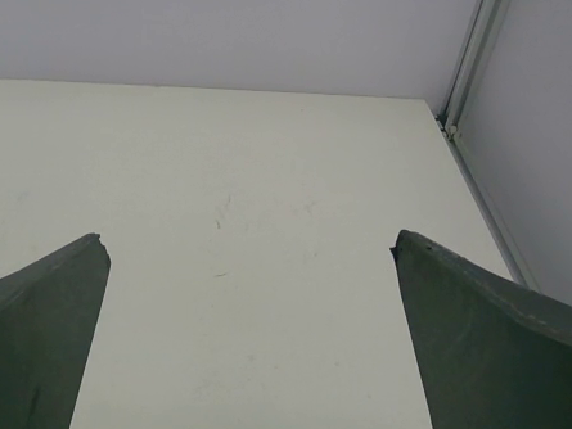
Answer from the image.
What distance is the spot at pixel (54,393) from the camera at?
(1) 35.0 cm
(2) 19.7 cm
(3) 11.1 cm
(4) 6.2 cm
(3) 11.1 cm
Between the spot at pixel (360,328) and the spot at pixel (492,202), which is at greater depth?
(1) the spot at pixel (492,202)
(2) the spot at pixel (360,328)
(1) the spot at pixel (492,202)
How far off is the spot at pixel (26,105) from the spot at pixel (136,109)?
(1) 8.5 cm
(2) 4.8 cm
(3) 2.7 cm
(4) 15.0 cm
(4) 15.0 cm
